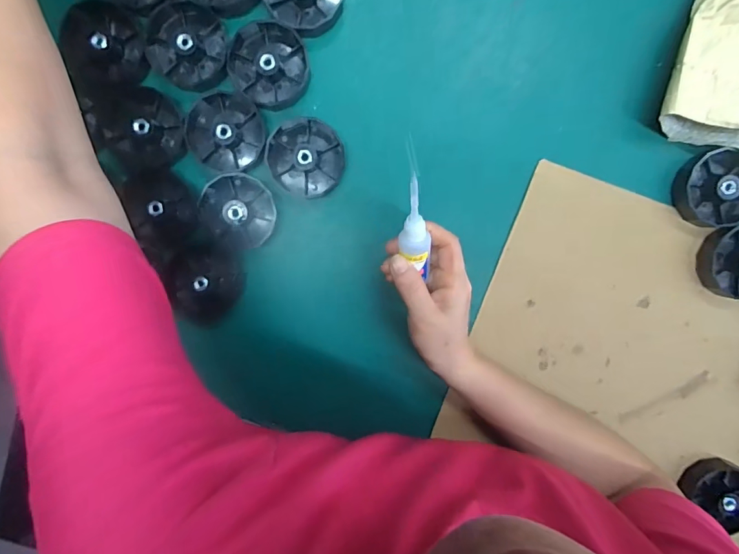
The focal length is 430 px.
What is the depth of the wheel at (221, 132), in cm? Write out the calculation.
Endpoints: (185, 131), (267, 131)
True size ~ 7.2 cm
Size in the image = 267 - 185 = 82 px
Depth = focal length * true size / size in the image = 430 * 7.2 / 82 = 37.8 cm
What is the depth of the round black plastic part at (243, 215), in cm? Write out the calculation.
Endpoints: (206, 184), (272, 232)
True size ~ 7.4 cm
Size in the image = sqrt((272 - 206)**2 + (232 - 184)**2) = 82 px
Depth = focal length * true size / size in the image = 430 * 7.4 / 82 = 38.8 cm
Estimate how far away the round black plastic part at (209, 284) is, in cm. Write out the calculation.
Endpoints: (162, 279), (245, 279)
True size ~ 7.6 cm
Size in the image = 245 - 162 = 83 px
Depth = focal length * true size / size in the image = 430 * 7.6 / 83 = 39.4 cm
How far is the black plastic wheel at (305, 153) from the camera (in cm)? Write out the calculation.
Endpoints: (307, 117), (307, 199)
True size ~ 7.1 cm
Size in the image = 199 - 117 = 82 px
Depth = focal length * true size / size in the image = 430 * 7.1 / 82 = 37.2 cm
